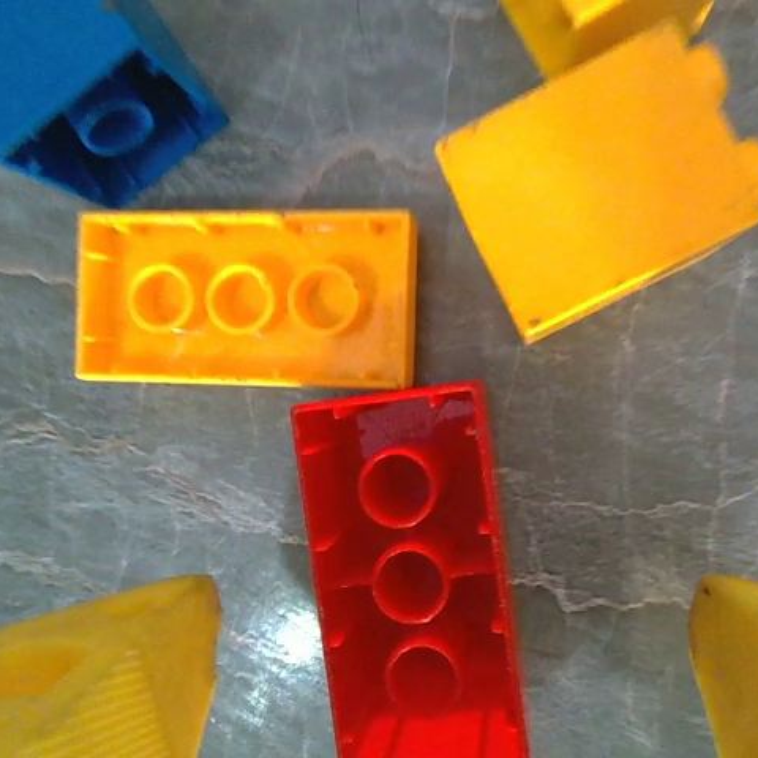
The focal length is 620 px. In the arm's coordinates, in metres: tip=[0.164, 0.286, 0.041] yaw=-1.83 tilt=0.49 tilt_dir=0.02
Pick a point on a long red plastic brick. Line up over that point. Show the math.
Long red plastic brick: at (411, 608)
Where the gripper would land: (467, 582)
Gap right in the image ≈ -0.009 m
Gap up in the image ≈ -0.004 m
Image right, in the arm's axes = (cos(yaw), sin(yaw)) = (cos(-1.83), sin(-1.83)) = (-0.256, -0.967)
Image up, in the arm's axes = (-sin(yaw), cos(yaw)) = (0.967, -0.256)
Move = gap right * image right + gap up * image up = -0.009 * (-0.256, -0.967) + (-0.004) * (0.967, -0.256) = (-0.002, 0.010) m
Goal = tip + move = (0.164, 0.286) + (-0.002, 0.010) = (0.162, 0.296) m
Distance to move = sqrt((-0.002)^2 + 0.010^2) = 0.010 m
Lined up before moving (within 0.02 m)? 0.010 < 0.02, so yes
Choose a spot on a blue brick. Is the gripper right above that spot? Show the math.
Blue brick: at (78, 95)
Where the gripper would land: (467, 582)
Gap right in the image ≈ -0.062 m
Gap up in the image ≈ 0.080 m
Image right, in the arm's axes = (cos(yaw), sin(yaw)) = (cos(-1.83), sin(-1.83)) = (-0.256, -0.967)
Image up, in the arm's axes = (-sin(yaw), cos(yaw)) = (0.967, -0.256)
Move = gap right * image right + gap up * image up = -0.062 * (-0.256, -0.967) + 0.080 * (0.967, -0.256) = (0.093, 0.039) m
Goal = tip + move = (0.164, 0.286) + (0.093, 0.039) = (0.257, 0.325) m
Distance to move = sqrt(0.093^2 + 0.039^2) = 0.101 m
Lined up (within 0.02 m)? 0.101 >= 0.02, so no
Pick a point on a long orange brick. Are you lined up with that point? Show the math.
Long orange brick: at (243, 296)
Where the gripper would land: (467, 582)
Gap right in the image ≈ -0.044 m
Gap up in the image ≈ 0.050 m
Image right, in the arm's axes = (cos(yaw), sin(yaw)) = (cos(-1.83), sin(-1.83)) = (-0.256, -0.967)
Image up, in the arm's axes = (-sin(yaw), cos(yaw)) = (0.967, -0.256)
Move = gap right * image right + gap up * image up = -0.044 * (-0.256, -0.967) + 0.050 * (0.967, -0.256) = (0.060, 0.030) m
Goal = tip + move = (0.164, 0.286) + (0.060, 0.030) = (0.224, 0.316) m
Distance to move = sqrt(0.060^2 + 0.030^2) = 0.067 m
Lined up (within 0.02 m)? 0.067 >= 0.02, so no
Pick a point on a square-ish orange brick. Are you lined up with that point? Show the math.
Square-ish orange brick: at (605, 180)
Where the gripper would land: (467, 582)
Gap right in the image ≈ 0.021 m
Gap up in the image ≈ 0.064 m
Image right, in the arm's axes = (cos(yaw), sin(yaw)) = (cos(-1.83), sin(-1.83)) = (-0.256, -0.967)
Image up, in the arm's axes = (-sin(yaw), cos(yaw)) = (0.967, -0.256)
Move = gap right * image right + gap up * image up = 0.021 * (-0.256, -0.967) + 0.064 * (0.967, -0.256) = (0.057, -0.037) m
Goal = tip + move = (0.164, 0.286) + (0.057, -0.037) = (0.221, 0.249) m
Distance to move = sqrt(0.057^2 + (-0.037)^2) = 0.068 m
Lined up (within 0.02 m)? 0.068 >= 0.02, so no
